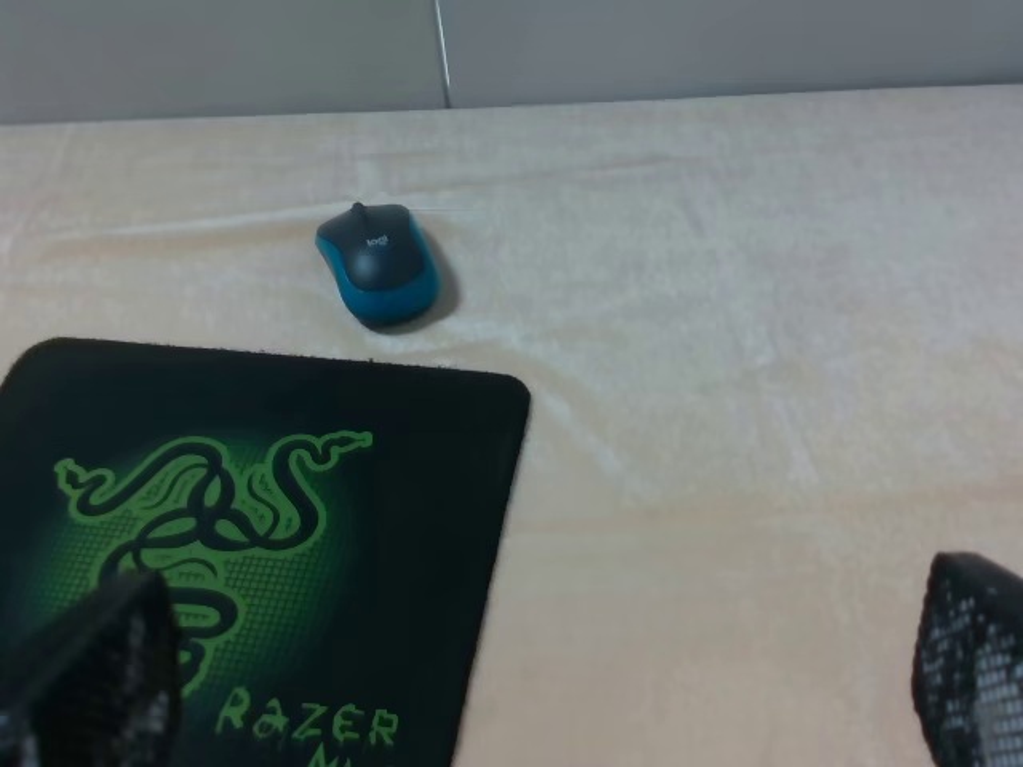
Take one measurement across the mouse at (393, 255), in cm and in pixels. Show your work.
True span ≈ 5.4 cm
Endpoints: (337, 283), (424, 240)
Span in pixels = sqrt((424 - 337)^2 + (283 - 240)^2) = 97 px
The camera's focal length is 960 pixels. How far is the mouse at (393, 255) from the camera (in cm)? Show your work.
Distance from the camera = focal length * true span / span in pixels = 960 * 5.4 / 97 = 53.4 cm
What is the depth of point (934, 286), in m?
0.523
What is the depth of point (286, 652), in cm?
39.8
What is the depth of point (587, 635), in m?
0.401
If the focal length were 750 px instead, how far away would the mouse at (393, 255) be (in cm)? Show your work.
Distance from the camera = focal length * true span / span in pixels = 750 * 5.4 / 97 = 41.8 cm
